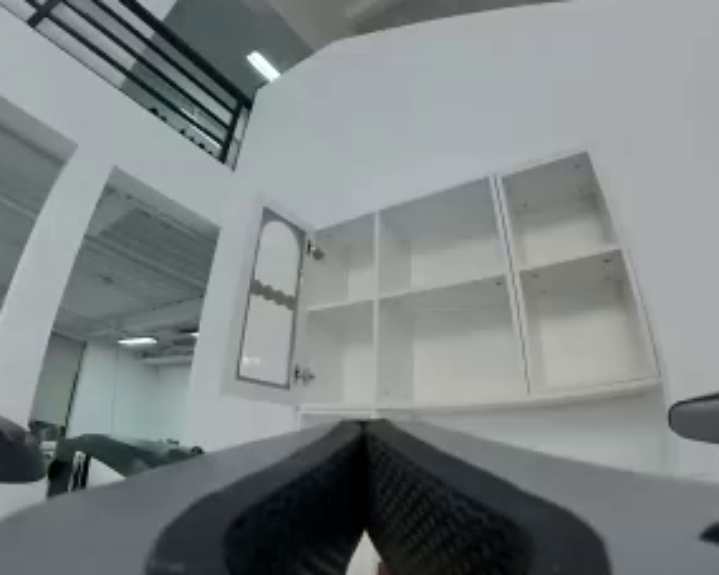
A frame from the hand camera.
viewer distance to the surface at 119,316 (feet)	17
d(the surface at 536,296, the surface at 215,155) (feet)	8
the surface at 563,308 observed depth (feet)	4
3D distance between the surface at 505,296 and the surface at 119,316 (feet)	19
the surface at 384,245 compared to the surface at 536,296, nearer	surface at 536,296
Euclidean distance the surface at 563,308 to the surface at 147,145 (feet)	7
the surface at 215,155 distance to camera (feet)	9
